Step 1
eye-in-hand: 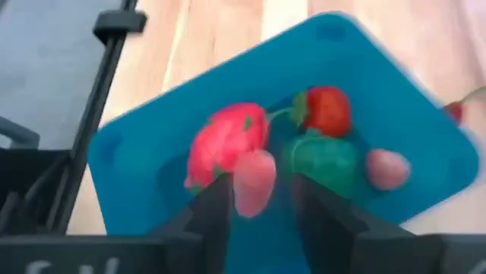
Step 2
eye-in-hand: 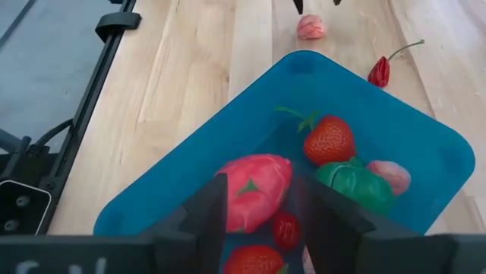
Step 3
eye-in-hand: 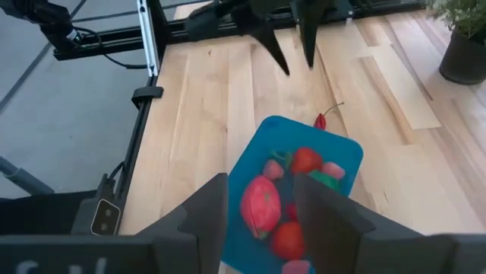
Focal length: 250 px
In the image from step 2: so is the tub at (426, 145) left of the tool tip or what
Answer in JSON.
{"estimate": false}
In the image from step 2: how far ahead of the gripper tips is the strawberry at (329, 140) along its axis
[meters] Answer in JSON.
{"estimate_m": 0.069}
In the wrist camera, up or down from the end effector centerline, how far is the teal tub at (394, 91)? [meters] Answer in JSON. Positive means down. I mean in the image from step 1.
{"down_m": -0.031}
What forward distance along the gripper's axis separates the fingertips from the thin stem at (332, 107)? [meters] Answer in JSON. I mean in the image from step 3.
{"estimate_m": 0.301}
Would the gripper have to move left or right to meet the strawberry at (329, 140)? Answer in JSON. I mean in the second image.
{"estimate": "right"}
